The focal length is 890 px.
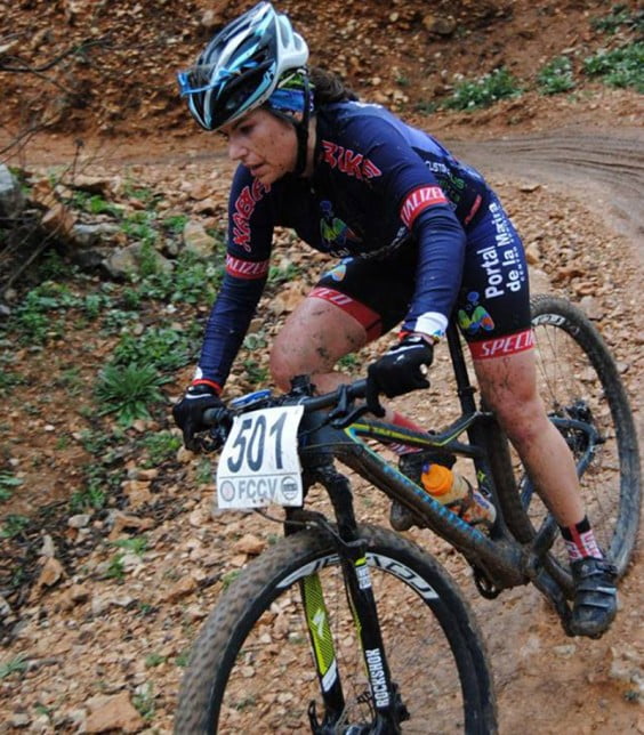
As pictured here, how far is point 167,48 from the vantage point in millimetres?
12469

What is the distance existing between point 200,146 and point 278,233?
13.2 ft

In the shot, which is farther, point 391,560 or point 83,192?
point 83,192

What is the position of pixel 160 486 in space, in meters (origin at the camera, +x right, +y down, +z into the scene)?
(-0.95, 0.70, 5.27)

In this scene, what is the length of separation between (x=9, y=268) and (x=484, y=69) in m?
8.80

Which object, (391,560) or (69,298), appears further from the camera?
(69,298)

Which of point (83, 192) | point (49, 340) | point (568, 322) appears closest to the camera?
point (568, 322)

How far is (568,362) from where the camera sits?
167 inches

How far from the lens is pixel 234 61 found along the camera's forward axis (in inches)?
107

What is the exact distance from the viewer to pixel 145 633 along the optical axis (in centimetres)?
412

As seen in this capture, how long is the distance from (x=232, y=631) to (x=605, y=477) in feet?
8.88

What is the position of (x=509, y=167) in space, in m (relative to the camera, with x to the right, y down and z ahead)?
(2.10, -2.24, 9.98)

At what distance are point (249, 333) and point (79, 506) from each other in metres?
2.00

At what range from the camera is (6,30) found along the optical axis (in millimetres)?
12477

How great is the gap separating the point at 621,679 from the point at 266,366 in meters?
3.46

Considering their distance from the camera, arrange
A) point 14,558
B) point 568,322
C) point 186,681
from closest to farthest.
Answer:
point 186,681
point 568,322
point 14,558

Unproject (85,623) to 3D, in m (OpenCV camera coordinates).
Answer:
(-1.13, 1.23, 4.27)

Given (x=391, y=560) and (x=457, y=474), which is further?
(x=457, y=474)

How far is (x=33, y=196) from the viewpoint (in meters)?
7.20

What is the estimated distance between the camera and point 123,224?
770 cm

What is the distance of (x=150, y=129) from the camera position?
466 inches

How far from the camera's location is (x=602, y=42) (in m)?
12.7

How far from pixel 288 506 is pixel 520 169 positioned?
8061 mm
